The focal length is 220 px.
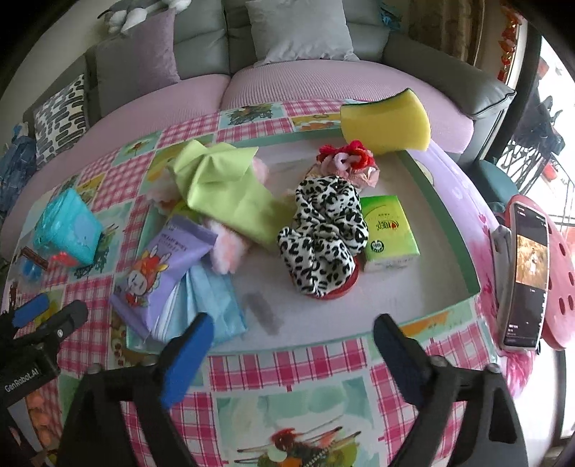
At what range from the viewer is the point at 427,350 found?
146 mm

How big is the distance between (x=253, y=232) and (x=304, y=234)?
4.4 cm

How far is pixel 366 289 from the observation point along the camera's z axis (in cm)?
17.1

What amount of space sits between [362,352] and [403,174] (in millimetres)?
198

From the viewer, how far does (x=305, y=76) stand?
1.536 ft

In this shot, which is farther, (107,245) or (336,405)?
(107,245)

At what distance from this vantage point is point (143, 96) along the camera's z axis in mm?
558

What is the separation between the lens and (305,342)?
156 mm

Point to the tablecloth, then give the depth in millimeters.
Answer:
(323, 363), 150 millimeters

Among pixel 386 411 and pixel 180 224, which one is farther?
pixel 180 224

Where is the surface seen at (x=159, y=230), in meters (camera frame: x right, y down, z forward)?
(-0.146, -0.026, 0.213)

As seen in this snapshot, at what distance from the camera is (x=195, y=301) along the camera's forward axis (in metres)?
0.16

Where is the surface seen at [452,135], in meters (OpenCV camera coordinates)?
(0.517, -0.378, 0.495)

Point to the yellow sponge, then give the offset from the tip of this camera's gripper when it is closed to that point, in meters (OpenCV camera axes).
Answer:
(386, 120), offset (0.096, -0.172, 0.051)

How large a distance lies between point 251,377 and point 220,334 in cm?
4.2

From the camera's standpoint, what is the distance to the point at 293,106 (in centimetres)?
35.2

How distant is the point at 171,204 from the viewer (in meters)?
0.21

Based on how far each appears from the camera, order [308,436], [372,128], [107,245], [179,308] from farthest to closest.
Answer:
[107,245] → [372,128] → [179,308] → [308,436]

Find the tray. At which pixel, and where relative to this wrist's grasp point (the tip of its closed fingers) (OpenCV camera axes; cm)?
(450, 225), offset (14.8, -6.3, 3.9)

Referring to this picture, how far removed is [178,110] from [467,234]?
64.2cm
